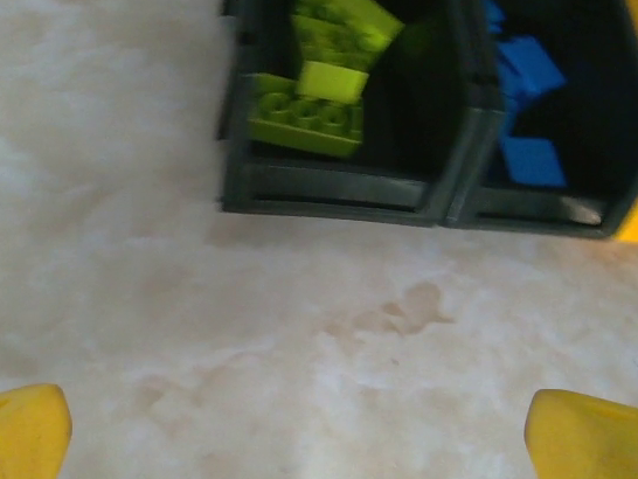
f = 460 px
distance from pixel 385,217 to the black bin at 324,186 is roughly 3.8 centimeters
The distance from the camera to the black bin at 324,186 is 22.7 centimeters.
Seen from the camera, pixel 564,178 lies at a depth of 31.0 centimeters.
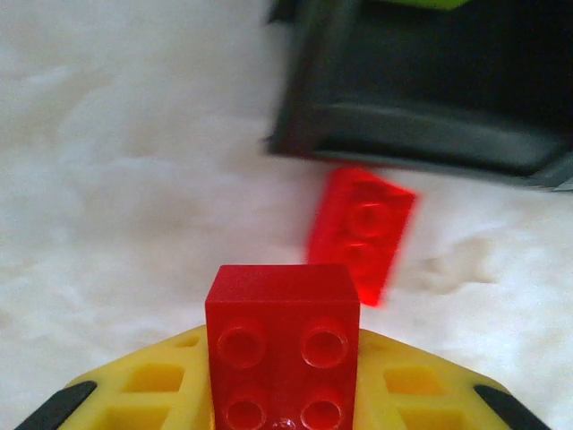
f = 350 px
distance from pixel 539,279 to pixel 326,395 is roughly 17.4 centimeters
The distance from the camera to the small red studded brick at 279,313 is 6.8 centimeters.
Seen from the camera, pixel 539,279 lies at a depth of 18.7 centimeters.
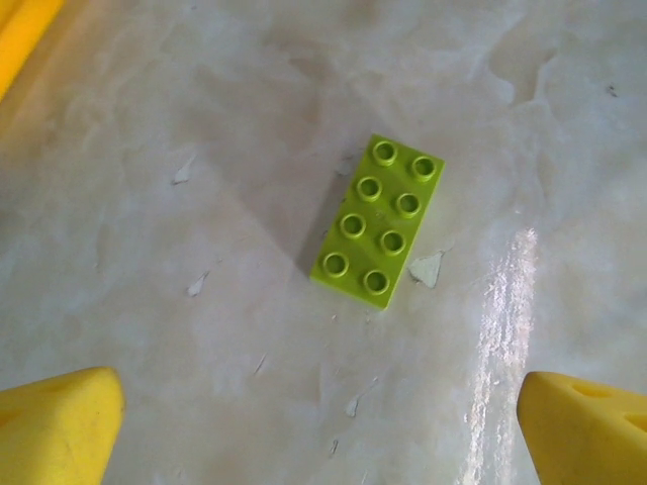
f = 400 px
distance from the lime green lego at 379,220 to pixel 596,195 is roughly 10.0 centimeters
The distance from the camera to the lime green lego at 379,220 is 15.0 centimeters.
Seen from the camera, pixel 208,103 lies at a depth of 18.7 centimeters.
